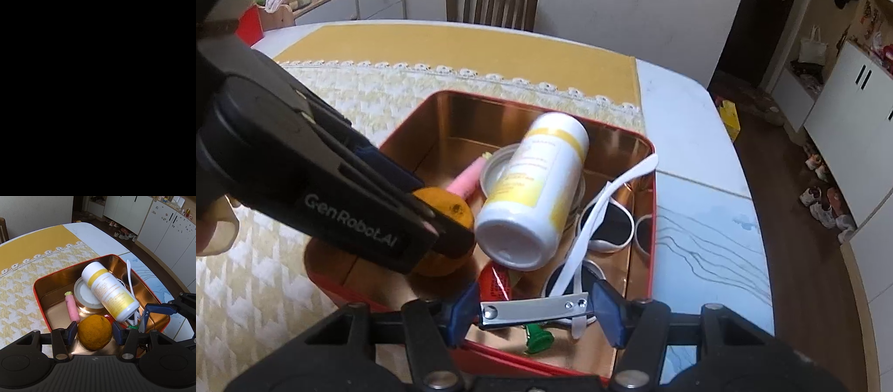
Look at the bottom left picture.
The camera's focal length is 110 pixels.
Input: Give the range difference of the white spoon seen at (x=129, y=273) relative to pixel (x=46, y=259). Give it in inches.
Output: -3.1 inches.
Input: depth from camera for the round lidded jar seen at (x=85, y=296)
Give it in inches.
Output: 8.0 inches.
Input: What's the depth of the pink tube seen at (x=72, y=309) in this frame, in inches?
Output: 7.5 inches.
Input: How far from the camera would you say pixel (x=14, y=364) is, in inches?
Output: 1.6 inches.
